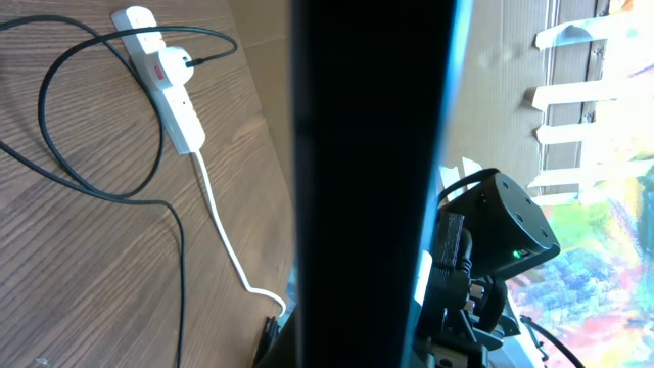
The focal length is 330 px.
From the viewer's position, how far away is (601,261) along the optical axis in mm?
1098

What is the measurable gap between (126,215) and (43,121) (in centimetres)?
13.0

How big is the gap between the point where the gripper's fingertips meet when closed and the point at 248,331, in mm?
615

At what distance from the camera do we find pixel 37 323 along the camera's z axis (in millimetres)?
282

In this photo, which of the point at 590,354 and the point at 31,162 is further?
the point at 590,354

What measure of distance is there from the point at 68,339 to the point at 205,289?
0.744 ft

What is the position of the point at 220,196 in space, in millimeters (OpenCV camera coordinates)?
(-201, 22, 619)

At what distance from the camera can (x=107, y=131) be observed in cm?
38.7

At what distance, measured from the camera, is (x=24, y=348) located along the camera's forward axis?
0.270m

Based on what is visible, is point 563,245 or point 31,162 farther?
point 563,245

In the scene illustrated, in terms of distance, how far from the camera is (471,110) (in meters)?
0.891

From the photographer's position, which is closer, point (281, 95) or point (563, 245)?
point (281, 95)

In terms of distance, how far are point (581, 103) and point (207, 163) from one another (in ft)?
3.065

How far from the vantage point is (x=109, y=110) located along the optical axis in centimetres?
39.5

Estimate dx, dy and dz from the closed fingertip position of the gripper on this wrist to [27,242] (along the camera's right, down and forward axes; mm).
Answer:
(-259, 16, 189)

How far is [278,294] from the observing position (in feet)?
2.662

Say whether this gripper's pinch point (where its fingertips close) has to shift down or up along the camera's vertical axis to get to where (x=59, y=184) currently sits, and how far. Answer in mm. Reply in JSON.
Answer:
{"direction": "up", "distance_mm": 34}

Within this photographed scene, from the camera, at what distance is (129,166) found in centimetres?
41.2

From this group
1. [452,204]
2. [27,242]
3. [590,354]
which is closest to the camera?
[452,204]

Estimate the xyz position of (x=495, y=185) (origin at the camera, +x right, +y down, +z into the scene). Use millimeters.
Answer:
(108, 1, 215)

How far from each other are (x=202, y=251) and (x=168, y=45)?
0.339 meters

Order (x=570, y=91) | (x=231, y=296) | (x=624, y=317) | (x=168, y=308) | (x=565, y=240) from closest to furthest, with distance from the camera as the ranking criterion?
(x=168, y=308) < (x=231, y=296) < (x=570, y=91) < (x=565, y=240) < (x=624, y=317)

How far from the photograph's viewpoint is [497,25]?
0.794m

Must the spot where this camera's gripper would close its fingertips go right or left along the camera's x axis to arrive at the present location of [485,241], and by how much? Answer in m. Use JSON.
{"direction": "right", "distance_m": 0.102}

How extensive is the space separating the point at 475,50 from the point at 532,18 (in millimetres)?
140

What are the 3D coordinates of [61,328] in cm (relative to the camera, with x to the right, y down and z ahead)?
(-24.4, 13.2, 30.1)

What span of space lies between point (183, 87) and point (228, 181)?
20.9 centimetres
